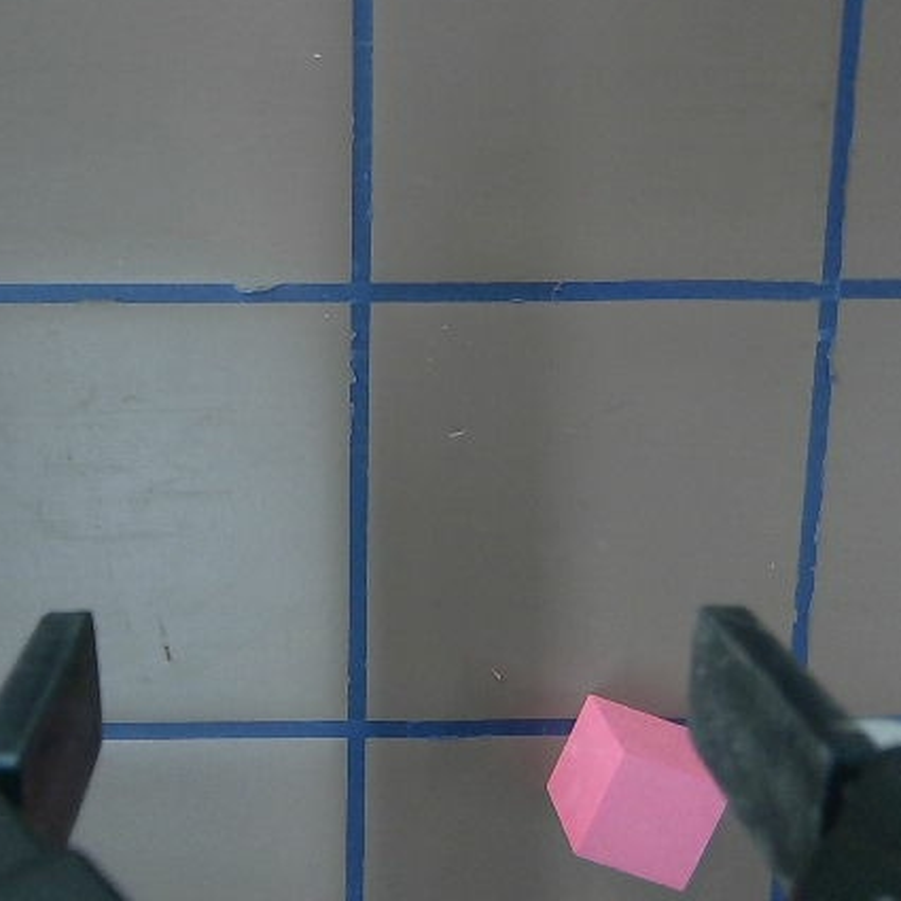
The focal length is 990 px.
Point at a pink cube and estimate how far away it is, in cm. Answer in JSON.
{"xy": [637, 800], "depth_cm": 47.4}
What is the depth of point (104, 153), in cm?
48.9
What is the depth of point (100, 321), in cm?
50.2
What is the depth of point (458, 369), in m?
0.51
